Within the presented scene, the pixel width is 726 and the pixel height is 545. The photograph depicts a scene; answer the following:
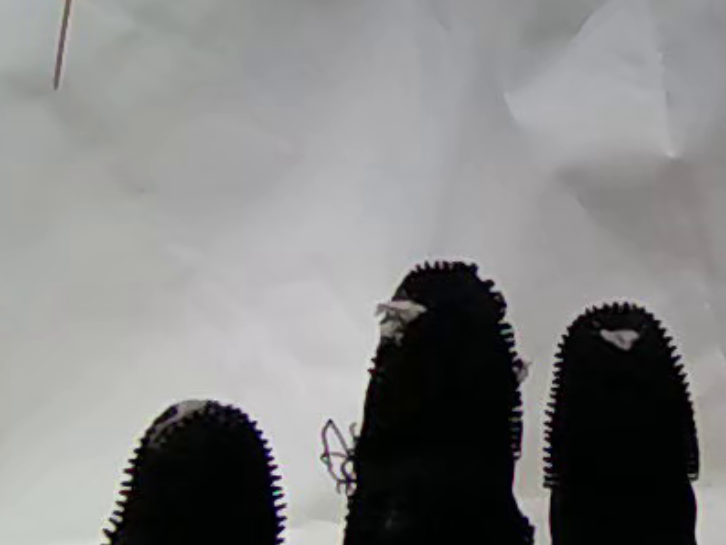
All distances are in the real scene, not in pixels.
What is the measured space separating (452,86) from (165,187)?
273mm

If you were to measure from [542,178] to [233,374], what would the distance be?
0.339 m

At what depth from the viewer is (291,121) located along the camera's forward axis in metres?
0.856

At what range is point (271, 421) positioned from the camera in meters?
0.853

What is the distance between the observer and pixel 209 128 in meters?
0.835

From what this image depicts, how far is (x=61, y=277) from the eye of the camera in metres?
0.799

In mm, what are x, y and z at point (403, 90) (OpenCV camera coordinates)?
(39, -159, 901)

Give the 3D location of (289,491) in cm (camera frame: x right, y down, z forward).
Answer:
(-5.5, 18.1, 86.2)

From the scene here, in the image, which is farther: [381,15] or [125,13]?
[381,15]

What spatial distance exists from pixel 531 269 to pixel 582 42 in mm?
229

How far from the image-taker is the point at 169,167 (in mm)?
824

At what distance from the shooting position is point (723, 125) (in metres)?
0.952

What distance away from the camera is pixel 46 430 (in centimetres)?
79.2

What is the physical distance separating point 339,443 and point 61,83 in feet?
1.140

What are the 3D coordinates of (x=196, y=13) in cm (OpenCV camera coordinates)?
(-11.9, -19.8, 83.3)

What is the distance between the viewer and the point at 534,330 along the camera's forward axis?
3.030ft

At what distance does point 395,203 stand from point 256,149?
128 mm

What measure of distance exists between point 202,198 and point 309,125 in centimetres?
10.5

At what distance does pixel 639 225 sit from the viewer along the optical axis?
94.2 cm
